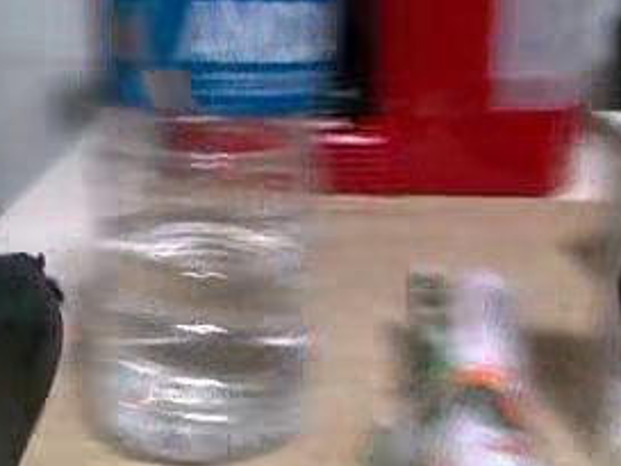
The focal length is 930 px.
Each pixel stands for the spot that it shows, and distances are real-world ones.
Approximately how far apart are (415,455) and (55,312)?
0.14 m

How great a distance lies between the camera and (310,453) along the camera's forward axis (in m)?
0.26

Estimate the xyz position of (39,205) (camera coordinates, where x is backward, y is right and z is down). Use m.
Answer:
(-0.486, -0.143, -0.014)

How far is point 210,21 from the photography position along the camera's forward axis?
0.22 metres

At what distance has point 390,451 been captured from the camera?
0.23 meters

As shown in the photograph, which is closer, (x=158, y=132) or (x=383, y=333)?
(x=158, y=132)

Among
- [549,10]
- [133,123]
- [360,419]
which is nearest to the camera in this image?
[133,123]

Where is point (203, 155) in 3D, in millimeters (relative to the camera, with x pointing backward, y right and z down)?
(-233, -27, -20)

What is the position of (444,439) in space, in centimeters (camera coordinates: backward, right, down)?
(-22.9, 3.2, 5.0)

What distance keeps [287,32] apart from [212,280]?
0.07 meters

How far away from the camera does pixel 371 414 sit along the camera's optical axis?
0.915 feet

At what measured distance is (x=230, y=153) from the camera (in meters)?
0.24

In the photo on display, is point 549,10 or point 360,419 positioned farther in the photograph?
point 549,10

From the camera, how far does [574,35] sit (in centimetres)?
51.7

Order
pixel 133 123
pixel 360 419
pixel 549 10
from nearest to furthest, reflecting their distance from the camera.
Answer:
1. pixel 133 123
2. pixel 360 419
3. pixel 549 10

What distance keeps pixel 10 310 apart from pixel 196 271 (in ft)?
0.53

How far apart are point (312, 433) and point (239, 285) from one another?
0.05 meters

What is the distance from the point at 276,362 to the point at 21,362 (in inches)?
6.98

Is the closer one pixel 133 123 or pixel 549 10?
pixel 133 123

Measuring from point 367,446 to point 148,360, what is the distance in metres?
0.07

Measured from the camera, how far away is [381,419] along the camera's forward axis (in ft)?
0.91

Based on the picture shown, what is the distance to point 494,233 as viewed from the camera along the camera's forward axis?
17.60 inches

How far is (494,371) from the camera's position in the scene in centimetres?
25.7
